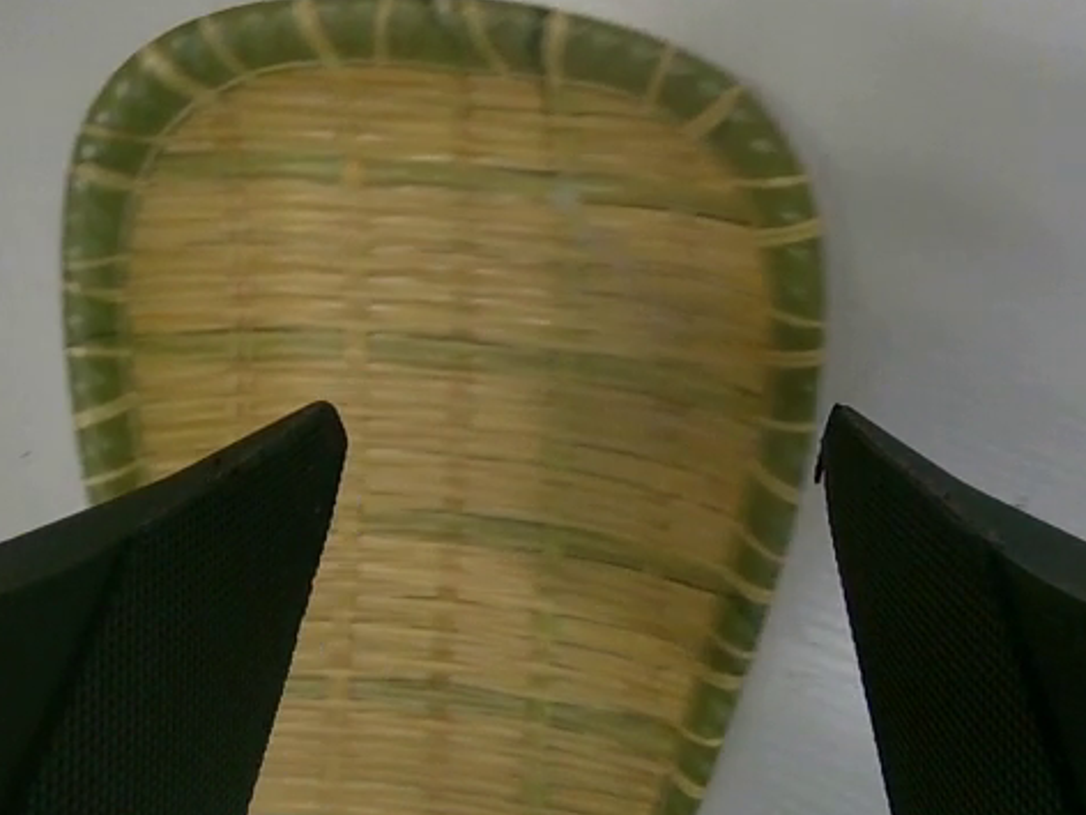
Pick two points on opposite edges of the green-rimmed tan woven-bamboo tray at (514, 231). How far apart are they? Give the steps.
Physical size ~ 16.5 cm
Edge pixels: (70, 367), (804, 462)
Size in the image = sqrt((804 - 70)**2 + (462 - 367)**2) = 740 px
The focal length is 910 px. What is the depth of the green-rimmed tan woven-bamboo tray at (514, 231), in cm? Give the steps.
Depth = focal length * physical size / size in the image = 910 * 16.5 / 740 = 20.3 cm
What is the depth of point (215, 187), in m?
0.203
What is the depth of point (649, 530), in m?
0.222
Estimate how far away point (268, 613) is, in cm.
11.8
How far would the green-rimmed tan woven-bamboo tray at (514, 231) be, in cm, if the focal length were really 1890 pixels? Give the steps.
Depth = focal length * physical size / size in the image = 1890 * 16.5 / 740 = 42.1 cm
